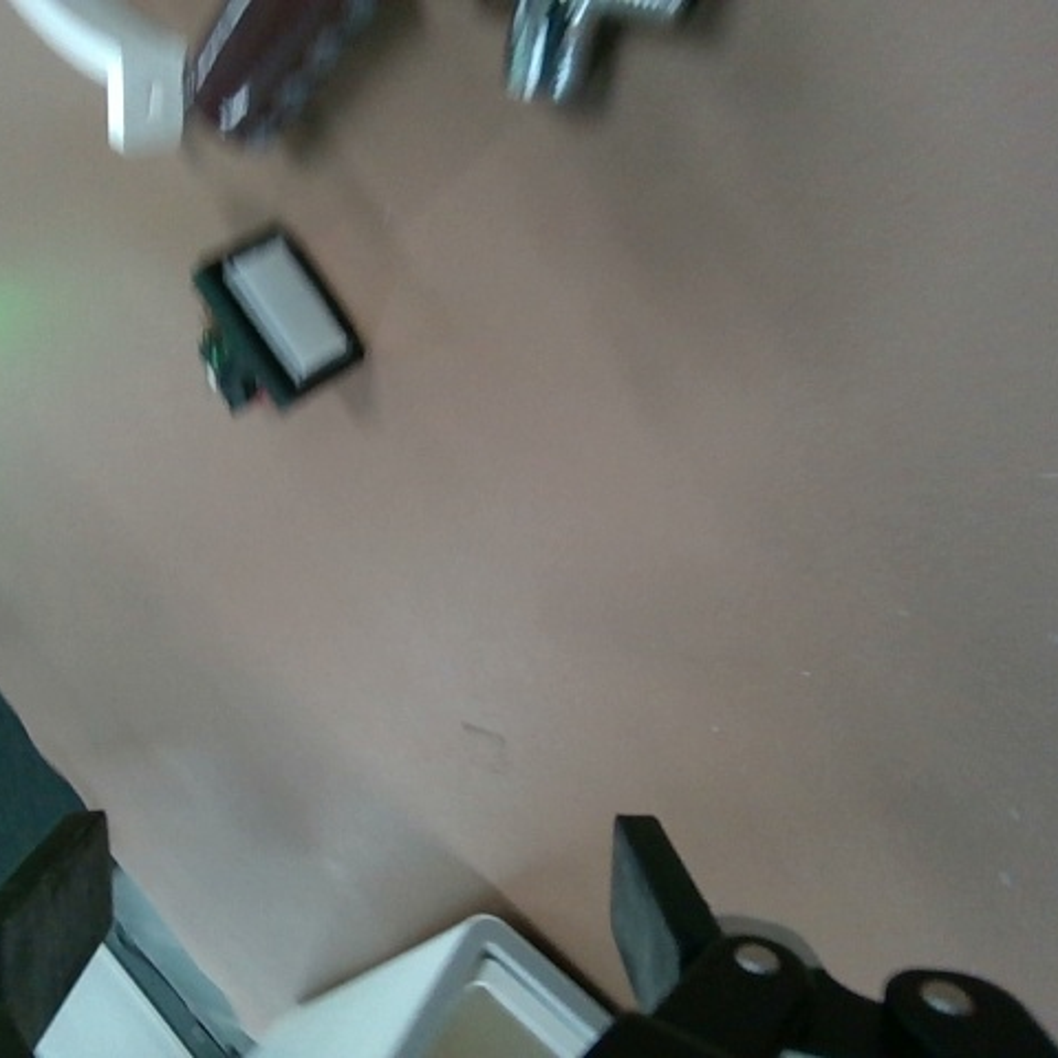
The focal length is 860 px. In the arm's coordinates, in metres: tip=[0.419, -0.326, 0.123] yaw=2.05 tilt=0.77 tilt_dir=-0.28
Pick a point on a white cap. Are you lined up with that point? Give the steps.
White cap: pixel (281, 322)
Where the gripper would land, going straight down: (623, 530)
Gap right in the picture ≈ -0.107 m
Gap up in the picture ≈ 0.050 m
Picture right, in the arm's axes = (cos(yaw), sin(yaw)) = (cos(2.05), sin(2.05)) = (-0.461, 0.887)
Picture up, in the arm's axes = (-sin(yaw), cos(yaw)) = (-0.887, -0.461)
Move = gap right * picture right + gap up * picture up = -0.107 * (-0.461, 0.887) + 0.050 * (-0.887, -0.461) = (0.005, -0.118) m
Goal = tip + move = (0.419, -0.326) + (0.005, -0.118) = (0.424, -0.444) m
Length of the move = sqrt(0.005^2 + (-0.118)^2) = 0.118 m
Lined up (within 0.02 m)? 0.118 >= 0.02, so no
